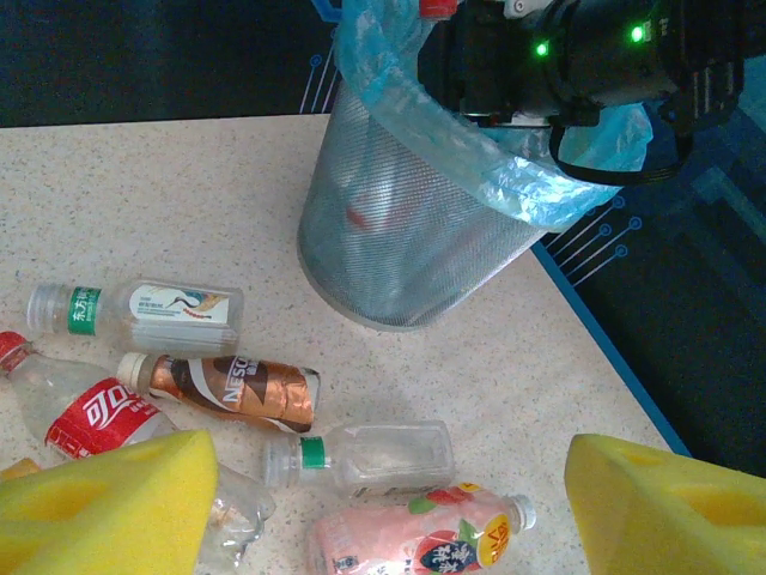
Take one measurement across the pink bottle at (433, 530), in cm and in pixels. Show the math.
Real size ≈ 16.8 cm
Opposite edges: (312, 530), (510, 530)
Apparent size = 510 − 312 = 198 px
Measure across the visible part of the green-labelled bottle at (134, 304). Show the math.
Real size ≈ 5.7 cm
Opposite edges: (130, 348), (137, 280)
Apparent size = √((137 − 130)² + (348 − 280)²) = 68 px
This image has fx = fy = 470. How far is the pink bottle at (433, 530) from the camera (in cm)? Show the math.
Distance = focal length × real size / apparent size = 470 × 16.8 / 198 = 39.9 cm
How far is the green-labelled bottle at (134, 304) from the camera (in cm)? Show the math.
Distance = focal length × real size / apparent size = 470 × 5.7 / 68 = 39.4 cm
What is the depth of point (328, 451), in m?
0.39
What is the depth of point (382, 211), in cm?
38.0
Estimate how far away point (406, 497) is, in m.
0.40
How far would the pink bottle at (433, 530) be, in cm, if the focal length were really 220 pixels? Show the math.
Distance = focal length × real size / apparent size = 220 × 16.8 / 198 = 18.7 cm
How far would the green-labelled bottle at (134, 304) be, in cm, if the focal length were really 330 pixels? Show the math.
Distance = focal length × real size / apparent size = 330 × 5.7 / 68 = 27.7 cm
